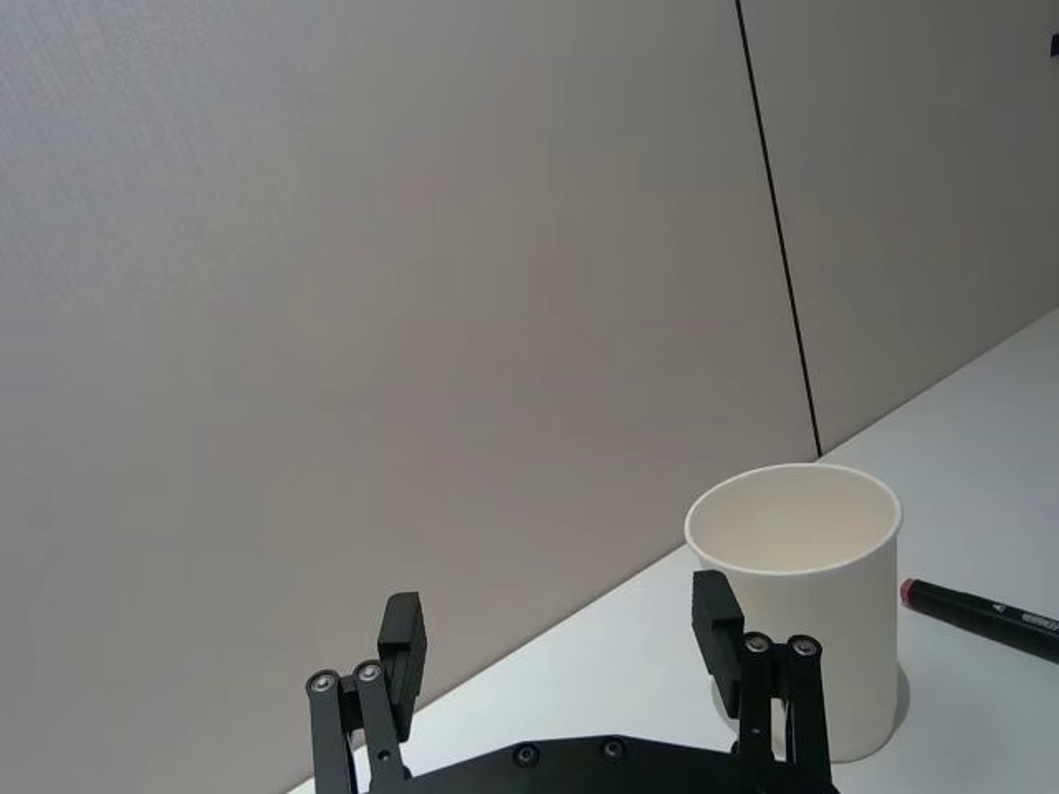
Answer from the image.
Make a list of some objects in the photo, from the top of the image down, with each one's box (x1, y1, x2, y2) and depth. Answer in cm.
- white paper cup: [685, 463, 902, 761]; 31.6 cm
- black marker pen: [900, 579, 1059, 662]; 30.8 cm

